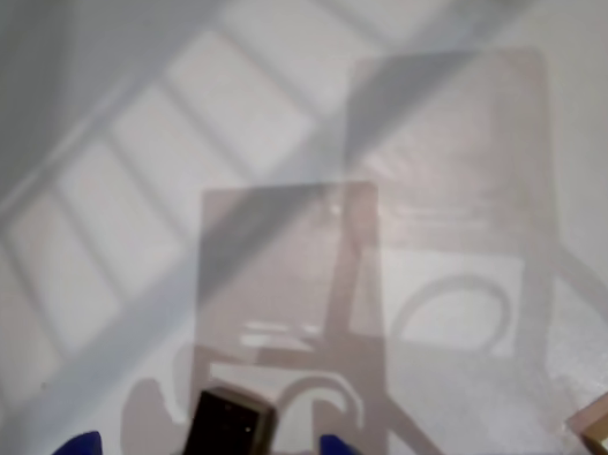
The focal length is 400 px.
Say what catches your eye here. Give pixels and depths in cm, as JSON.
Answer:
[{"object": "small black lego", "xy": [229, 432], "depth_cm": 9.0}]

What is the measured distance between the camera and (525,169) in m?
0.090

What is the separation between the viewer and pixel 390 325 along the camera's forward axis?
0.305 feet

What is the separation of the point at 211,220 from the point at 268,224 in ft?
0.059

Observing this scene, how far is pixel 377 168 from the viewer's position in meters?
0.102

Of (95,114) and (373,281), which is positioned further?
(95,114)

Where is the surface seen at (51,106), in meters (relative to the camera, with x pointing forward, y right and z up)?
(0.147, -0.092, 0.044)

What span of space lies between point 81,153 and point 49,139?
0.058 feet

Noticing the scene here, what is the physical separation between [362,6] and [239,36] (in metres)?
0.038

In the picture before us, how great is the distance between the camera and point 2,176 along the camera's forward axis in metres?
0.148

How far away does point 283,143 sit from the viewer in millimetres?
112

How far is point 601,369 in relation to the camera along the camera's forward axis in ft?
0.257

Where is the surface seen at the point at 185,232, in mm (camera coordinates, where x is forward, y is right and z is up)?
(117, -35, -1)

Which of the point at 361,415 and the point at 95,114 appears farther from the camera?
the point at 95,114

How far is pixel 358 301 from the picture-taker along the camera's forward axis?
0.096 metres

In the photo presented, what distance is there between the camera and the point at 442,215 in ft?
0.309

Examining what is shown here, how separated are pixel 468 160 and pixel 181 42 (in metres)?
0.097
